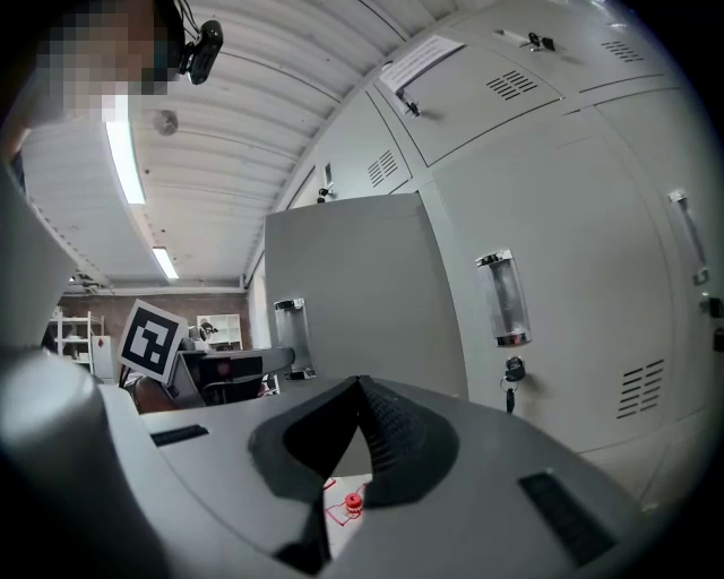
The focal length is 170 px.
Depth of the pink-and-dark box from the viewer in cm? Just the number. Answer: can't see any pink-and-dark box
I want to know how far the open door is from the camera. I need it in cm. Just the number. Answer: 20
